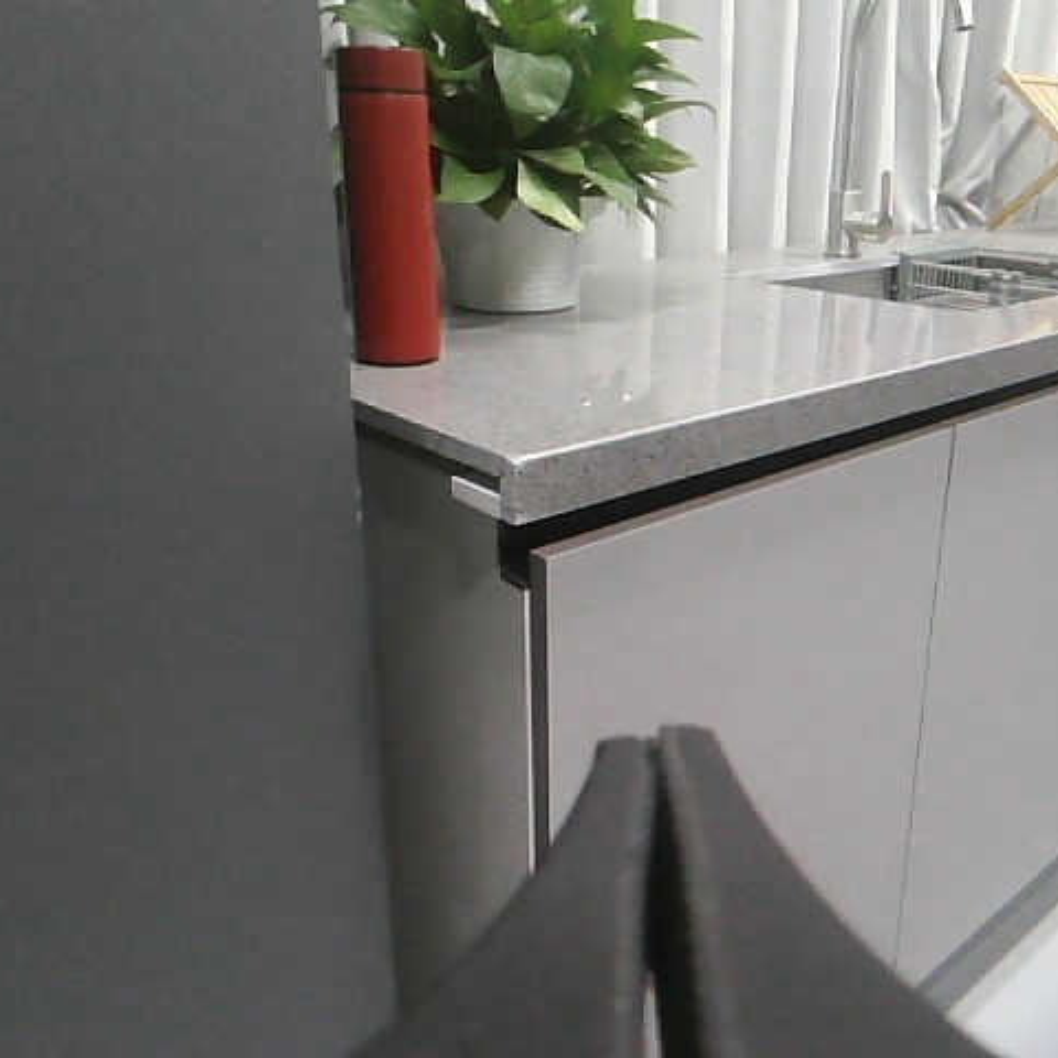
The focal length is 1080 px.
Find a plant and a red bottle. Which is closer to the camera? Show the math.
Plant: pixel (532, 91), depth ≈ 100.4 cm
Red bottle: pixel (393, 197), depth ≈ 85.0 cm
Compare the depths: 85.0 < 100.4
Closer to the camera: red bottle
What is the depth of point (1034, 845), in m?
1.53
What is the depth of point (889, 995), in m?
0.07
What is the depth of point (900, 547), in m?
1.05
